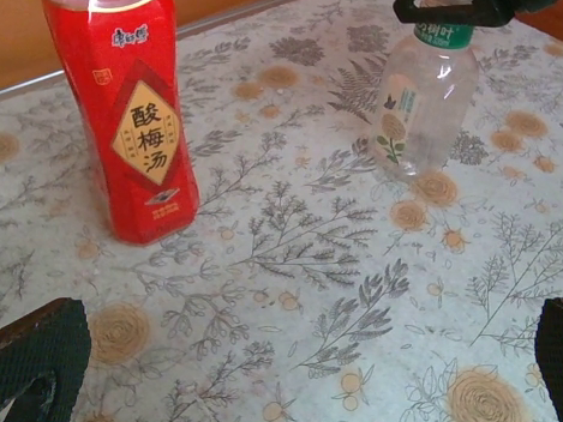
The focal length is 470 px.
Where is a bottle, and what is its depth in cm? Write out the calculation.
Location: (108, 8)
Edge pixels: (65, 69), (175, 36)
Span in pixels = sqrt((175 - 65)^2 + (69 - 36)^2) = 115 px
Physical span: about 5.4 cm
Depth = focal length * physical span / span in pixels = 470 * 5.4 / 115 = 22.1 cm
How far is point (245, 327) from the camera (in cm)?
28.8
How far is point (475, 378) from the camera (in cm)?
27.7
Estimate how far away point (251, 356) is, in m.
0.275
